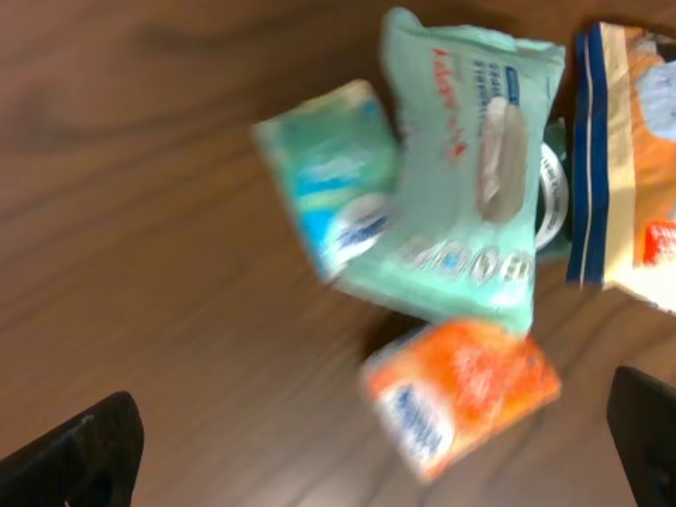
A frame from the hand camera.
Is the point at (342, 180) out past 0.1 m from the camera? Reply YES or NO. YES
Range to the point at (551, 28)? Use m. Approximately 0.22 m
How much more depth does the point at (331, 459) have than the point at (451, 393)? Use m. Approximately 0.03 m
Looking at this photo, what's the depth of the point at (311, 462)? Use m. Approximately 0.22 m
